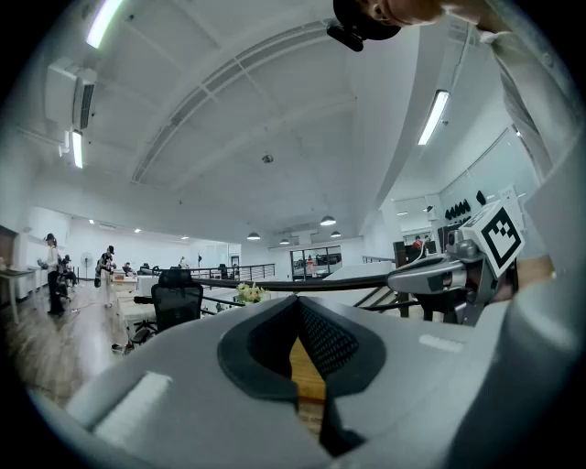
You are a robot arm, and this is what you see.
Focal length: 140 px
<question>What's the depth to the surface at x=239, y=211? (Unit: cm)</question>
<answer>512.3 cm</answer>
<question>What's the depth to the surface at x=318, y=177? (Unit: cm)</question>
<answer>371.1 cm</answer>
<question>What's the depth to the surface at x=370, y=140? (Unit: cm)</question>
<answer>180.3 cm</answer>
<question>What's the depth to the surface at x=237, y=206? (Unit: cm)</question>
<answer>491.2 cm</answer>
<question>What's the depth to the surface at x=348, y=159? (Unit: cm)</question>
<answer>310.9 cm</answer>
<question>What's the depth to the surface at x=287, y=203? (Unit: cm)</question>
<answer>508.2 cm</answer>
